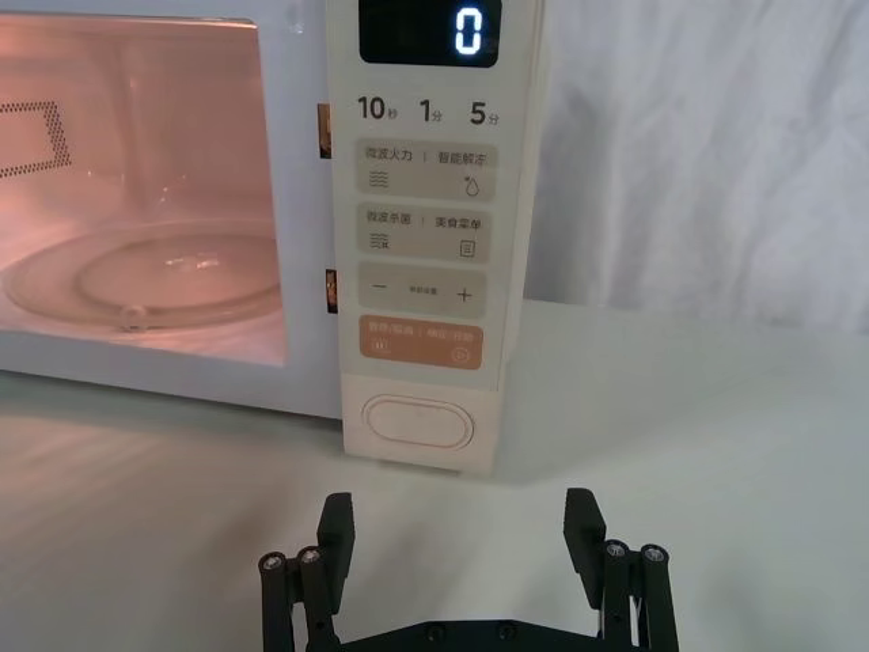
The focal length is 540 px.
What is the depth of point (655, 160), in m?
0.53
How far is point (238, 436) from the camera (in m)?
0.32
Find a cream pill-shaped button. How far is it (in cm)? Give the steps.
Location: (402, 420)
Edge pixels: (362, 414), (472, 429)
Apparent size = √((472 − 362)² + (429 − 414)²) = 111 px
Physical size ≈ 5.7 cm
Distance = focal length × physical size ÷ apparent size = 540 × 5.7 ÷ 111 = 27.7 cm
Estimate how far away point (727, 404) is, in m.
0.38
